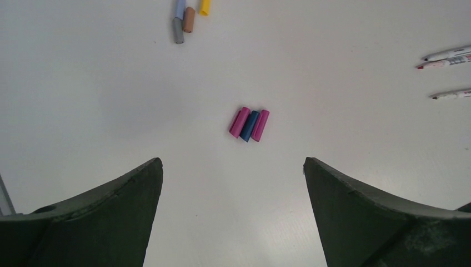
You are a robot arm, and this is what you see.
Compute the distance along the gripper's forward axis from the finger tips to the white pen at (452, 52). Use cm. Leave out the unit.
22.0

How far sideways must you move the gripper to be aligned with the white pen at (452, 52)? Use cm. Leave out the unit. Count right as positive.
30.7

